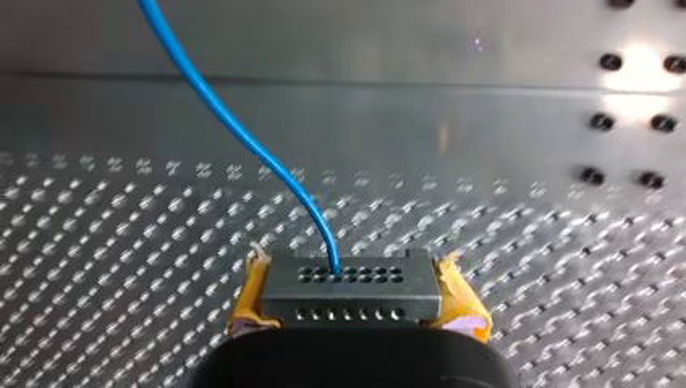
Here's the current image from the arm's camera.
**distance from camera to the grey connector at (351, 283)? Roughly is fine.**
~0.12 metres

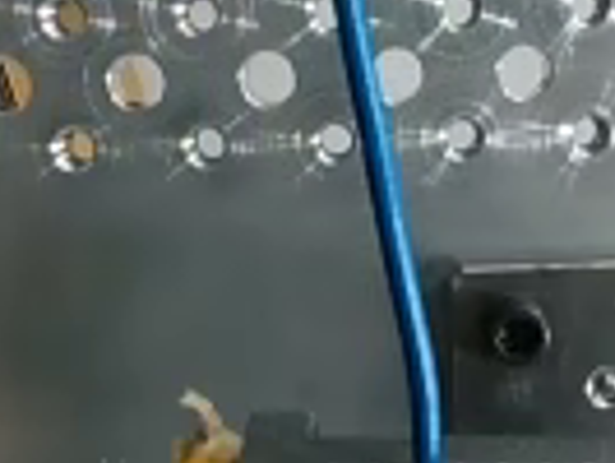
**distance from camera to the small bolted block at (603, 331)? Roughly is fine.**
~0.22 metres

